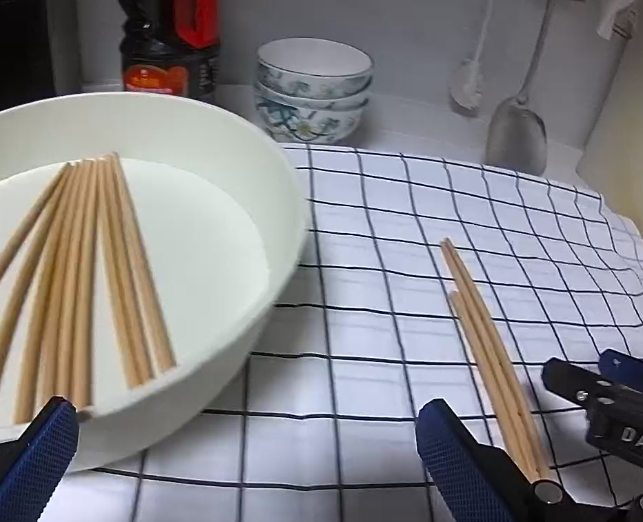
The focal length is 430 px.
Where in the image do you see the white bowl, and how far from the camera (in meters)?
(275, 207), 0.246 meters

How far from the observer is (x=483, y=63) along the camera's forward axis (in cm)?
47.4

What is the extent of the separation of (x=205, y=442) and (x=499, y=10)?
54.4cm

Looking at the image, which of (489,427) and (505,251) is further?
(505,251)

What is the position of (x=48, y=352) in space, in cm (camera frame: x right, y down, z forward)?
(-12.9, 4.3, 16.8)

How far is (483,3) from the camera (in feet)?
1.384

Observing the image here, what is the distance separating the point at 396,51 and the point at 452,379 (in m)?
0.388

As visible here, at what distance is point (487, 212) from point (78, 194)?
365 millimetres

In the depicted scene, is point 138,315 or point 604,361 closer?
point 138,315

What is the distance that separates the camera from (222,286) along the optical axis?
0.767 feet

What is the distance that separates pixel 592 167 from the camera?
55.3cm

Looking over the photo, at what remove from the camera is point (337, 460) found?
191mm

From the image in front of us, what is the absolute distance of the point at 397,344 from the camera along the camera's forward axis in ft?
0.846

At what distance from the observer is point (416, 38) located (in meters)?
0.452

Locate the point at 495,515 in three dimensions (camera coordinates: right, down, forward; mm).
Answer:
(37, 49, 69)

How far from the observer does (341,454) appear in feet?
0.637

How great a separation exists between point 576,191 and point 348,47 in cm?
31.6

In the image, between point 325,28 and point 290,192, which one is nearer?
point 290,192
